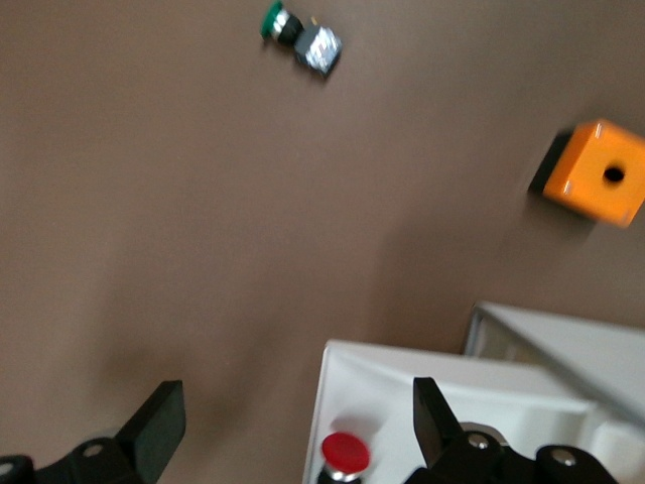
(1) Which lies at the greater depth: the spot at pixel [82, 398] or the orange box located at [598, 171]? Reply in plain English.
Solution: Of the pair the spot at pixel [82, 398] and the orange box located at [598, 171], the one farther out is the spot at pixel [82, 398].
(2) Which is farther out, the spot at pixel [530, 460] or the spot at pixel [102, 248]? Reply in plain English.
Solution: When the spot at pixel [530, 460] and the spot at pixel [102, 248] are compared by camera distance, the farther is the spot at pixel [102, 248].
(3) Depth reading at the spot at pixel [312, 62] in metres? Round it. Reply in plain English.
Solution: The distance between the lens and the spot at pixel [312, 62] is 0.38 m.
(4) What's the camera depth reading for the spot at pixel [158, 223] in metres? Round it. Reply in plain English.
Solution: Measured from the camera, the spot at pixel [158, 223] is 0.44 m away.
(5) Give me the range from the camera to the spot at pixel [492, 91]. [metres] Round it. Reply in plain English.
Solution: Measured from the camera, the spot at pixel [492, 91] is 0.42 m away.
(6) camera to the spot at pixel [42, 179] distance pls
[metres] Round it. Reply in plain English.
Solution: The scene depth at the spot at pixel [42, 179] is 0.43 m.
